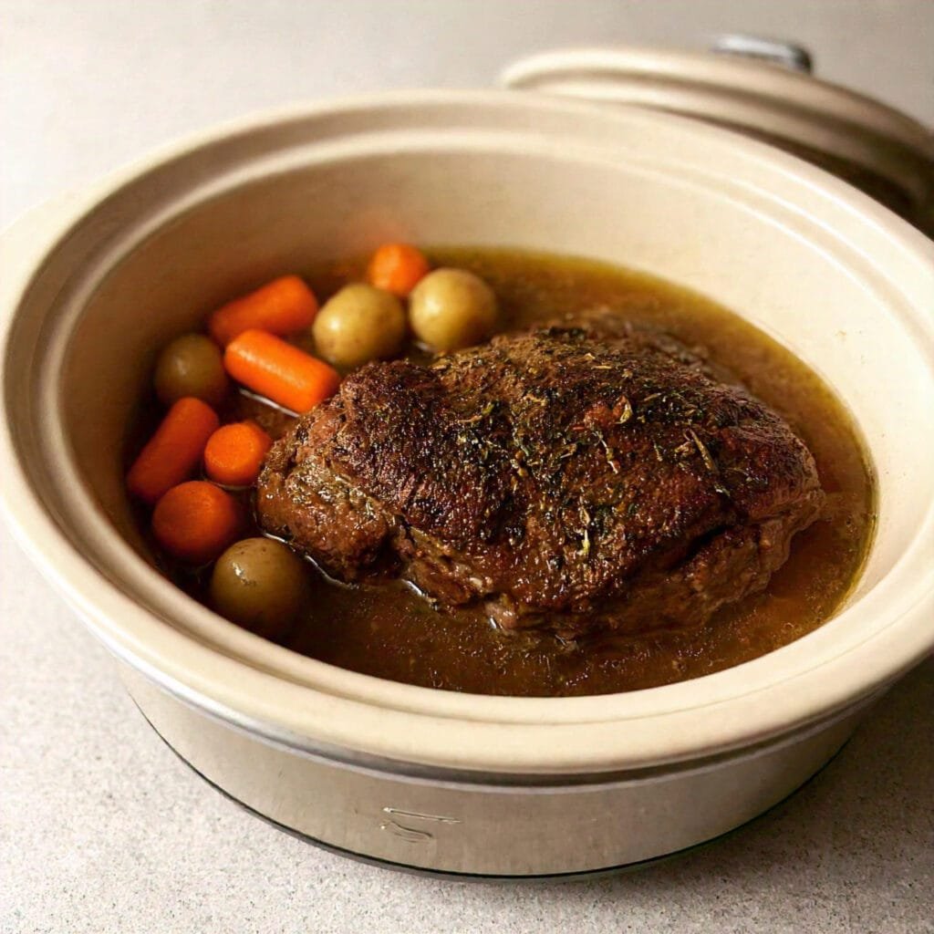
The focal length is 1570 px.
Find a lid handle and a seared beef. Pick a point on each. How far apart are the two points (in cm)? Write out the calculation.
Lid handle: at (765, 50), depth: about 67.7 cm
Seared beef: at (546, 482), depth: about 49.2 cm
Gap in the image plane: about 21.1 cm
Depth gap = 67.7 - 49.2 = 18.5 cm
Total distance = sqrt(gap in the image plane^2 + depth gap^2) = sqrt(21.1^2 + 18.5^2) = 28.1 cm
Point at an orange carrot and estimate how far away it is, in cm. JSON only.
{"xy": [279, 371], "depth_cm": 58.0}
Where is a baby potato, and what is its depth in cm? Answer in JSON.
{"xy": [260, 586], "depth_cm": 50.5}
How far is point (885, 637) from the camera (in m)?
0.43
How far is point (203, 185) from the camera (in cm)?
58.1
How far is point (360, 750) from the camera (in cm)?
41.6
